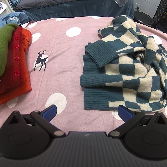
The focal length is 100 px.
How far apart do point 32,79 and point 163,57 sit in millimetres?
502

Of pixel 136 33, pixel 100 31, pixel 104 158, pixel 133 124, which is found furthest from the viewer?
pixel 100 31

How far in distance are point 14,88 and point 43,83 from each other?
0.112 meters

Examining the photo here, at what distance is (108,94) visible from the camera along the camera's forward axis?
269 mm

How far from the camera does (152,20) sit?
70.2 centimetres

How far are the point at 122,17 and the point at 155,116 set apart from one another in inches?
14.72

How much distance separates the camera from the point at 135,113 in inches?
3.76

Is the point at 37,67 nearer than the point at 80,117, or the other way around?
the point at 80,117

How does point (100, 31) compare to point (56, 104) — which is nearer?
point (56, 104)

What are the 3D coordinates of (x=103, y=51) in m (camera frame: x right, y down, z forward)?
(0.060, -0.098, 0.279)

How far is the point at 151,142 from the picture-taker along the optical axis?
0.041 metres

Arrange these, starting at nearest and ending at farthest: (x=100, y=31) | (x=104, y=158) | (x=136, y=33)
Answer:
(x=104, y=158)
(x=136, y=33)
(x=100, y=31)

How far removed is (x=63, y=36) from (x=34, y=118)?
0.380 meters

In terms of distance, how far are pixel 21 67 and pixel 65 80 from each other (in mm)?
169

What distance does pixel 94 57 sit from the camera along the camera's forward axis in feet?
0.957

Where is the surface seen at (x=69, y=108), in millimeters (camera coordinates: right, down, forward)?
(-42, 75, 275)

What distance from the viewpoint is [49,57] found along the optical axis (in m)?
0.340

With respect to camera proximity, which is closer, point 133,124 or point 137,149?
point 137,149

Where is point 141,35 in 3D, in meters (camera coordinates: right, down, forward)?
(0.199, -0.166, 0.253)

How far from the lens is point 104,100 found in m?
0.267

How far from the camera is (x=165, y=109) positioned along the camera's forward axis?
0.215 meters

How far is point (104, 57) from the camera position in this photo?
0.272 m

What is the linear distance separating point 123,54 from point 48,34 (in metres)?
0.346
